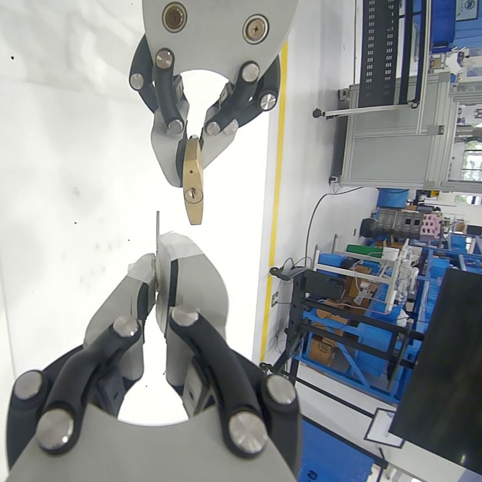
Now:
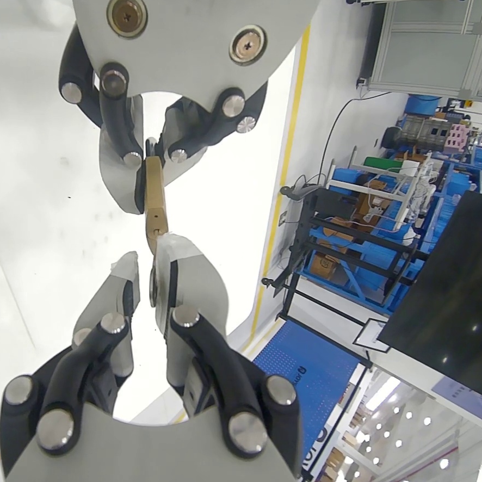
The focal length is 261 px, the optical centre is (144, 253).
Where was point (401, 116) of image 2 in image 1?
[374, 209]
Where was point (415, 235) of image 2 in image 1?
[408, 318]
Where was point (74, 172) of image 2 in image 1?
[82, 202]
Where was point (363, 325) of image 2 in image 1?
[372, 416]
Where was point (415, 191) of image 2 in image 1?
[399, 273]
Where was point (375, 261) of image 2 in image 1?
[373, 344]
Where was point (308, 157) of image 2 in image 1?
[293, 242]
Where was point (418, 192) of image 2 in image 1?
[402, 274]
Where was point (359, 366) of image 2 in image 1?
[373, 467]
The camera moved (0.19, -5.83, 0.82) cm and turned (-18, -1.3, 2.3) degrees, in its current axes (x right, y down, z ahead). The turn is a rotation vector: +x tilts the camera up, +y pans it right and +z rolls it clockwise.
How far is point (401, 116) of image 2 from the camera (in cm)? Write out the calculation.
Same point in image 1: (374, 209)
Lens distortion: too large to triangulate
Depth ≈ 430.9 cm
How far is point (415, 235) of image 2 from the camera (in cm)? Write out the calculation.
Same point in image 1: (408, 318)
Lens distortion: too large to triangulate
Depth ≈ 240.8 cm
